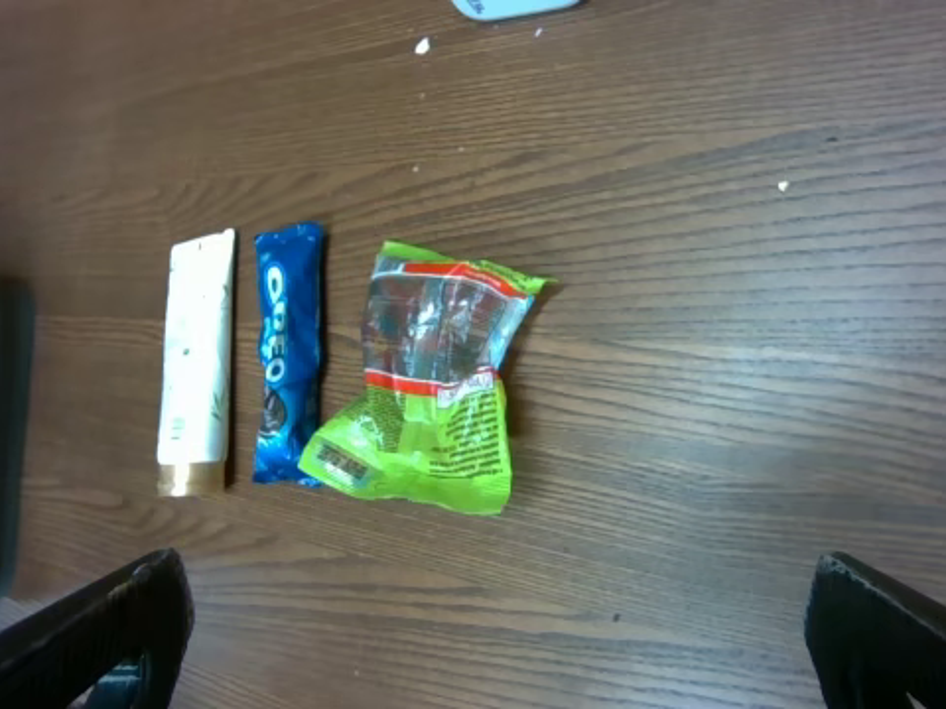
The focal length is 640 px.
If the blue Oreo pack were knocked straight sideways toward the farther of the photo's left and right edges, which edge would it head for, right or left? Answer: Right.
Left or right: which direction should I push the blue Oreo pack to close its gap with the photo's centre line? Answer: Right.
